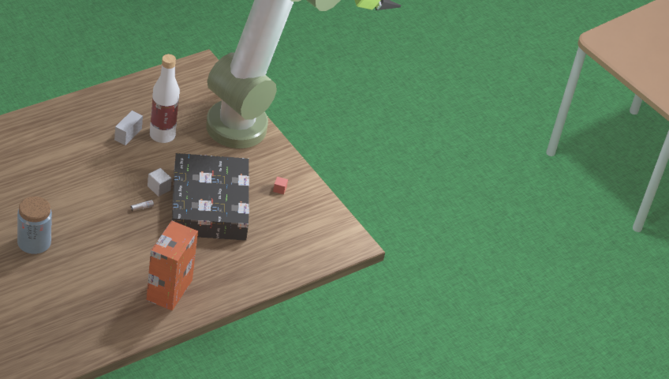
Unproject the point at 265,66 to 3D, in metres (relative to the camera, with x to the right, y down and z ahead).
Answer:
(-0.157, -0.279, 3.820)

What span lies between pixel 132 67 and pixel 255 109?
1.48m

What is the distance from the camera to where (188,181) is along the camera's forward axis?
3746 millimetres

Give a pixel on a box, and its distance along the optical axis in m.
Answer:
(211, 195), 3.725 m

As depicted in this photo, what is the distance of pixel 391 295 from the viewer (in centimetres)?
471.8

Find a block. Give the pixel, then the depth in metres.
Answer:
(159, 181), 3.751 metres

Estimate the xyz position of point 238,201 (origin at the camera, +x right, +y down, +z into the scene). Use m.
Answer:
(-0.212, 0.027, 3.723)

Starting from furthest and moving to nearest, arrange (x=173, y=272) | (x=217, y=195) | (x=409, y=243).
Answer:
1. (x=409, y=243)
2. (x=217, y=195)
3. (x=173, y=272)

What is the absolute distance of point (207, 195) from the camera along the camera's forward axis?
3724 mm

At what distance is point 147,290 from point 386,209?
1.50 m

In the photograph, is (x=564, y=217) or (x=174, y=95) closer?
(x=174, y=95)

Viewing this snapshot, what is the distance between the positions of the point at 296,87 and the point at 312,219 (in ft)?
5.10

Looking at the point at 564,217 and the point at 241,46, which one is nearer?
the point at 241,46

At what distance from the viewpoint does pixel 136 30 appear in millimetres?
5386

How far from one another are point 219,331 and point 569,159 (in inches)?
52.59

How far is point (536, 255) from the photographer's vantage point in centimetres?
490.8

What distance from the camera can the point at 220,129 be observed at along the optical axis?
390.8cm

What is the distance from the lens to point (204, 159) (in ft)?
12.48

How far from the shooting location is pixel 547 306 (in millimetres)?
4769
